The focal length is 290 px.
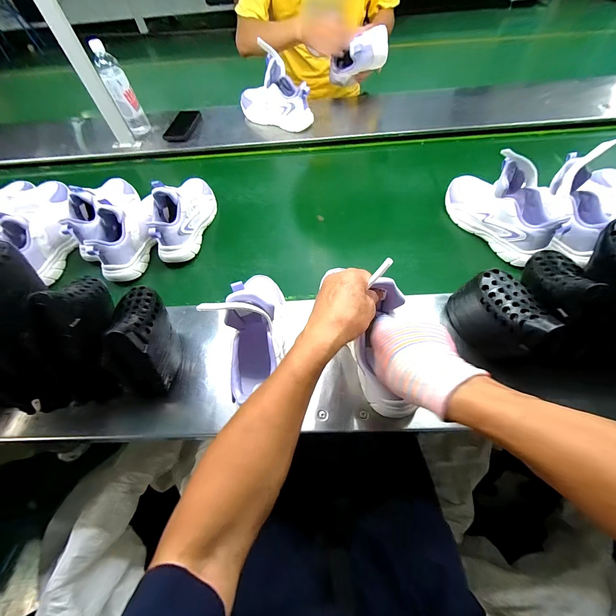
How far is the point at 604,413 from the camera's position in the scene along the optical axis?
1.474 ft

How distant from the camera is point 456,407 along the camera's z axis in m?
0.253

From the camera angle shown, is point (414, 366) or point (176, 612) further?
point (414, 366)

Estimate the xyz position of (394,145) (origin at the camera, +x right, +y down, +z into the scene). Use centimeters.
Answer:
(25.6, -47.9, 85.2)

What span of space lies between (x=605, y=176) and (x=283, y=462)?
901 mm

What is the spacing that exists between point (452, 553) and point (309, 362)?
0.412m

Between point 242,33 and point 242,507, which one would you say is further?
point 242,33

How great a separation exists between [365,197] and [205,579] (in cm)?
73.7

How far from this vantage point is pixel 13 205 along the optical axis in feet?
2.179

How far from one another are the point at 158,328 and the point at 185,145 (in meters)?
0.743

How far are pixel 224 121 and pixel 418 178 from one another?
0.633m

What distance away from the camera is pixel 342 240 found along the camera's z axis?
0.681 meters

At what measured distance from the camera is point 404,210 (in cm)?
70.3

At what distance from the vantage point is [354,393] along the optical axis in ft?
1.685

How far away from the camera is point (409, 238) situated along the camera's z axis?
0.680 meters

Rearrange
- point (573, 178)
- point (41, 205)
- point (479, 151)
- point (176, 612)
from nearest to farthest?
1. point (176, 612)
2. point (573, 178)
3. point (41, 205)
4. point (479, 151)

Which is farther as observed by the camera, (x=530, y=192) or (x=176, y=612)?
(x=530, y=192)

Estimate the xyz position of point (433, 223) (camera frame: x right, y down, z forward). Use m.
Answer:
(0.298, -0.201, 0.684)

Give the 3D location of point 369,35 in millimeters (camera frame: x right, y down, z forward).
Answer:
(157, -691, 733)

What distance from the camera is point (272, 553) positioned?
18.43 inches

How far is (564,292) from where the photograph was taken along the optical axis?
1.200ft

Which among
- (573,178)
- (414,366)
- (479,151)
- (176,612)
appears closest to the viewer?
(176,612)

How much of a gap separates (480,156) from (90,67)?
1.043 m
